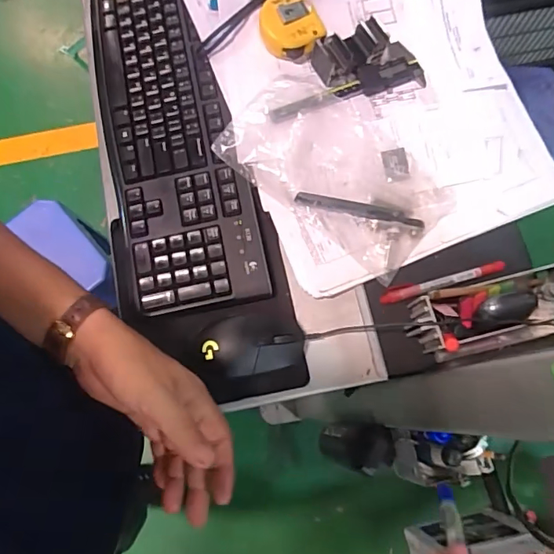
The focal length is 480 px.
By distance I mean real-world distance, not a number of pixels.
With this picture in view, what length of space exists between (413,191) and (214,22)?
30.7 centimetres

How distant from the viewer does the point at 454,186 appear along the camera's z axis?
53.3 centimetres

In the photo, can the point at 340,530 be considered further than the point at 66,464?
Yes

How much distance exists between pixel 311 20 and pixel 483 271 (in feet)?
1.082

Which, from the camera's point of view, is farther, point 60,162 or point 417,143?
point 60,162

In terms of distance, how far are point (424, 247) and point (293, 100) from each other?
0.699 ft

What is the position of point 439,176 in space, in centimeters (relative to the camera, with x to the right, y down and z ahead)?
(17.5, -11.0, 53.0)

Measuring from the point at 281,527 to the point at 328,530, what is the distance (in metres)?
0.139

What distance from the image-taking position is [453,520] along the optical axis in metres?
0.494

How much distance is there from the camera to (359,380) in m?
0.485

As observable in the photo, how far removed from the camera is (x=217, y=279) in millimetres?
485

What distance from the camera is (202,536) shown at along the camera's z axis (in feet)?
4.695

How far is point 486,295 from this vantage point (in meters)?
0.475

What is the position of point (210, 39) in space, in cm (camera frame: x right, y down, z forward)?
(-7.9, -27.7, 55.0)

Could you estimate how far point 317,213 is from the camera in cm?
50.9

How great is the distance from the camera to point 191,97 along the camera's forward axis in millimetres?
538

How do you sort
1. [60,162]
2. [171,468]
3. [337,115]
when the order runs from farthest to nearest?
1. [60,162]
2. [337,115]
3. [171,468]

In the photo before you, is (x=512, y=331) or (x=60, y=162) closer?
(x=512, y=331)

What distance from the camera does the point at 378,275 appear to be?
0.504m

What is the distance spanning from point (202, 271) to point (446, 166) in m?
0.288

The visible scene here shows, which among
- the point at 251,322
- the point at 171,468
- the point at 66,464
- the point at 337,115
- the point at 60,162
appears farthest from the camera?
the point at 60,162

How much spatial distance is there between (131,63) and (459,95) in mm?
377

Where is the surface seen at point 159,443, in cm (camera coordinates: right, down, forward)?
(-10.7, 14.9, 42.9)
